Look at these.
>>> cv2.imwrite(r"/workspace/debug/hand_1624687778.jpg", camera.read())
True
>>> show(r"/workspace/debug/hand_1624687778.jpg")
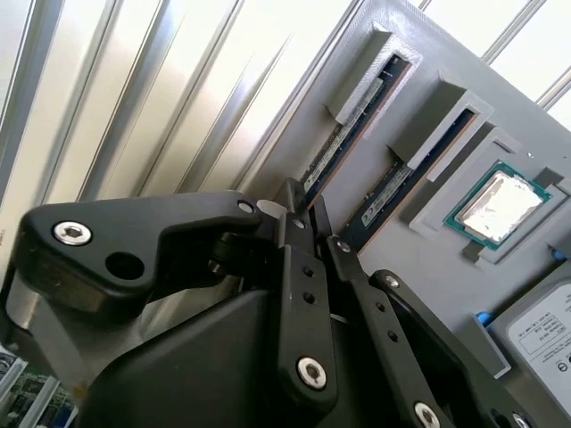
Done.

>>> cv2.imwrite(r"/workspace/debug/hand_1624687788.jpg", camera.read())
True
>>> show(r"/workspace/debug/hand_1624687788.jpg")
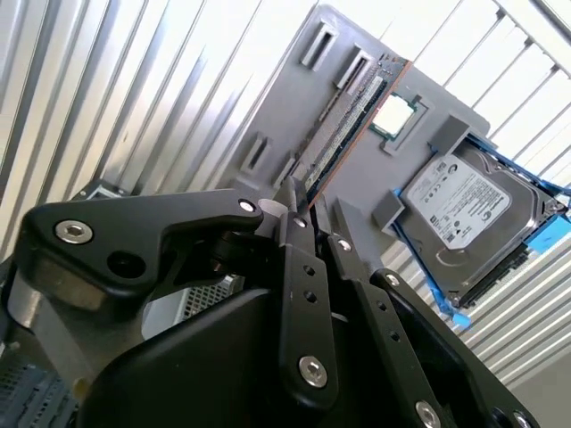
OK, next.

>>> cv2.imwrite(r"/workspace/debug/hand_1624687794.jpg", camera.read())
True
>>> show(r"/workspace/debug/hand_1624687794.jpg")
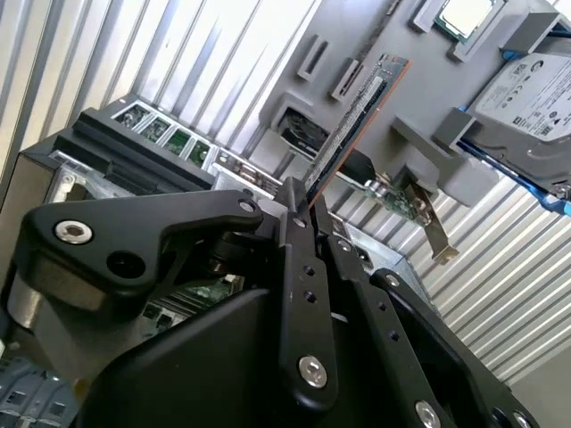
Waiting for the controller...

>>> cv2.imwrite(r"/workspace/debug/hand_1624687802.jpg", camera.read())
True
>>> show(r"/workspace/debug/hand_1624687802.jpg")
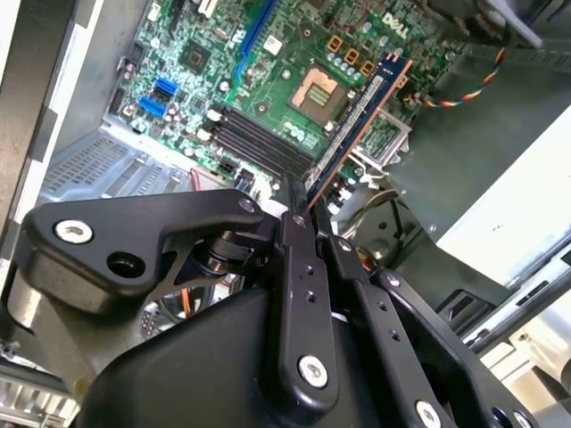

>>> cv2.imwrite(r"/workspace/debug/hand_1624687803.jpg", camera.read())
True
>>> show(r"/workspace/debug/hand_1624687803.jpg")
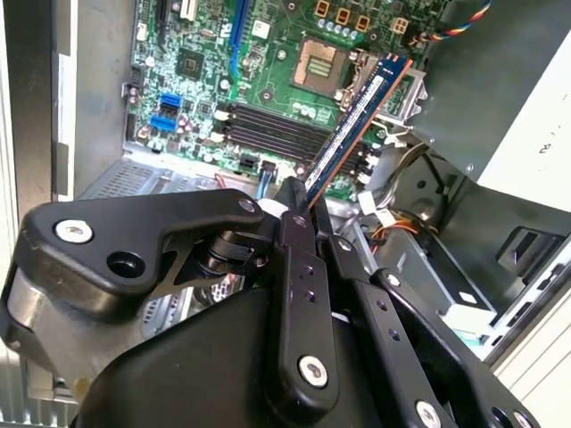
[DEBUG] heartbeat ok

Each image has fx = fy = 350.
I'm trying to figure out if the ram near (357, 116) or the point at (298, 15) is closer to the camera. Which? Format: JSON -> {"estimate": "ram near (357, 116)"}
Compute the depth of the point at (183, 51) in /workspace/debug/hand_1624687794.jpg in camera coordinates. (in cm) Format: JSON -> {"estimate_cm": 31.4}
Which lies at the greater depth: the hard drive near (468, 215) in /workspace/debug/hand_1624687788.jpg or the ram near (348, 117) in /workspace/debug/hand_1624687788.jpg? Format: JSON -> {"estimate": "hard drive"}
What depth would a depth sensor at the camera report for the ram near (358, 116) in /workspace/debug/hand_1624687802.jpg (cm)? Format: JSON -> {"estimate_cm": 13.7}
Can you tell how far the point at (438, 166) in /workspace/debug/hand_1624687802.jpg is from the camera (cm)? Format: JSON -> {"estimate_cm": 28.2}
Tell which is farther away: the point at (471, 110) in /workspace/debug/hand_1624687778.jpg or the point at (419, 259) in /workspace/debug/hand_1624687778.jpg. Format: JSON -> {"estimate": "point at (419, 259) in /workspace/debug/hand_1624687778.jpg"}
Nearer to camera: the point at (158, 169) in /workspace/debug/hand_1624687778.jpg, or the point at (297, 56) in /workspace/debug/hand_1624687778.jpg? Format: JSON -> {"estimate": "point at (297, 56) in /workspace/debug/hand_1624687778.jpg"}
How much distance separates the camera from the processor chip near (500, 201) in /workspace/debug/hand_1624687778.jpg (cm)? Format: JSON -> {"estimate_cm": 16.5}
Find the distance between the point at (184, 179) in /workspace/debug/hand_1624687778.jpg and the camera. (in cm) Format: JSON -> {"estimate_cm": 17.2}
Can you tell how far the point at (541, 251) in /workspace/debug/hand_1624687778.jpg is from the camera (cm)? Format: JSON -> {"estimate_cm": 19.7}
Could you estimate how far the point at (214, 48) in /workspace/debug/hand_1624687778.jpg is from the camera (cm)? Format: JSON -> {"estimate_cm": 14.5}
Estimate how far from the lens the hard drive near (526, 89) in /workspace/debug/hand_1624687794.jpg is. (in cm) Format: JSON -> {"estimate_cm": 28.4}
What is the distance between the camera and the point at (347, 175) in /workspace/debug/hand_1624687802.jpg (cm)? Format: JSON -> {"estimate_cm": 36.7}
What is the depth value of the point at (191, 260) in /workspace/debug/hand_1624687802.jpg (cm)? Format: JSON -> {"estimate_cm": 9.8}
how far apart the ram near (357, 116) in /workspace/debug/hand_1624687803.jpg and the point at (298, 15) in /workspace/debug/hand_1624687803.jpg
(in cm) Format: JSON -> {"estimate_cm": 20.2}
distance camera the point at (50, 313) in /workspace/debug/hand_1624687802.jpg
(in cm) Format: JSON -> {"estimate_cm": 6.5}
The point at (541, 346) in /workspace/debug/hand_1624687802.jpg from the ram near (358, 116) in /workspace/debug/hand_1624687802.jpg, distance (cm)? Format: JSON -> {"estimate_cm": 48.9}
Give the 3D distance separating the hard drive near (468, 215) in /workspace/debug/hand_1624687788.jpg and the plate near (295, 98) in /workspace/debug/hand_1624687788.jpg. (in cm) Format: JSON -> {"estimate_cm": 18.1}
